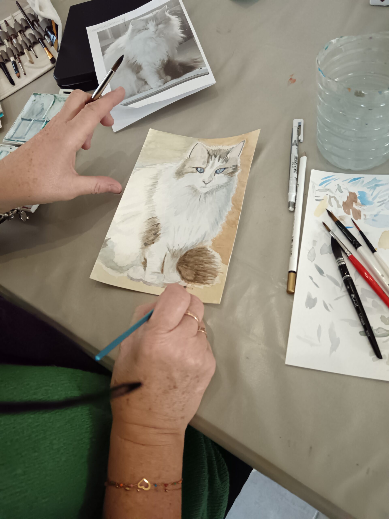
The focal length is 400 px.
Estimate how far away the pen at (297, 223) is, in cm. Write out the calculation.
Edges: (304, 152), (290, 293)
Actual size across the view ≈ 14.6 cm
Size in the image = sqrt((304 - 290)^2 + (293 - 152)^2) = 142 px
Distance from the camera = focal length * actual size / size in the image = 400 * 14.6 / 142 = 41.1 cm
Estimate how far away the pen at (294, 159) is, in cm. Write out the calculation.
Edges: (299, 119), (291, 211)
Actual size across the view ≈ 10.2 cm
Size in the image = sqrt((299 - 291)^2 + (211 - 119)^2) = 92 px
Distance from the camera = focal length * actual size / size in the image = 400 * 10.2 / 92 = 44.3 cm
